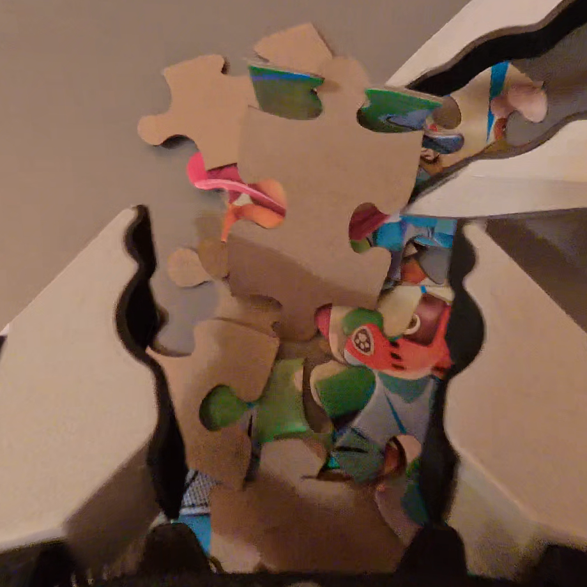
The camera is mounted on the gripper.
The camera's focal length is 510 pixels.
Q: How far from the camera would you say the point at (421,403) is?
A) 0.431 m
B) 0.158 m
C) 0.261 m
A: B
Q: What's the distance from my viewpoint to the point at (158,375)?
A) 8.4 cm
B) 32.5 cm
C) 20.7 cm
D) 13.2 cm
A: A
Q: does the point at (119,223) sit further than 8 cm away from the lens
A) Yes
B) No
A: A
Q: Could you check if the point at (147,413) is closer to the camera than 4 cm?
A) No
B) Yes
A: A
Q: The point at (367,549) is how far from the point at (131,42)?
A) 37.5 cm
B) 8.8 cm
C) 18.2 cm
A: C
